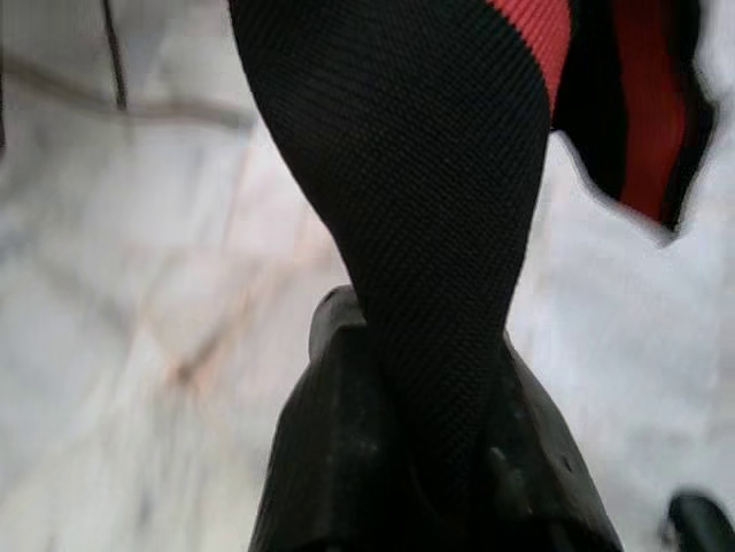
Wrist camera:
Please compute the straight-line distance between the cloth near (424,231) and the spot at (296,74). 2.6cm
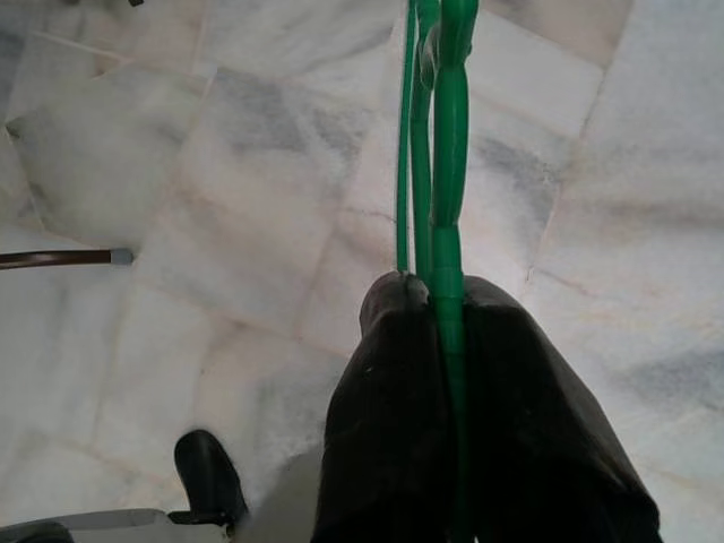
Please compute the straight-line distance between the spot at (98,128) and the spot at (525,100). 65.8cm
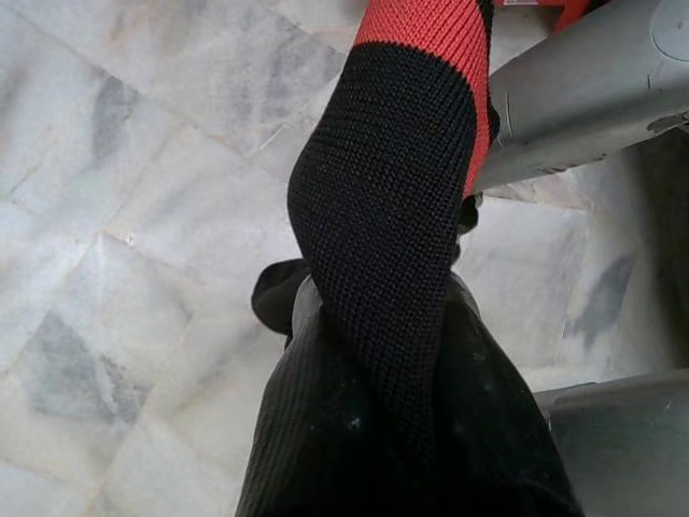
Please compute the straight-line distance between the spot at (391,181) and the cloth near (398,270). 1.3cm
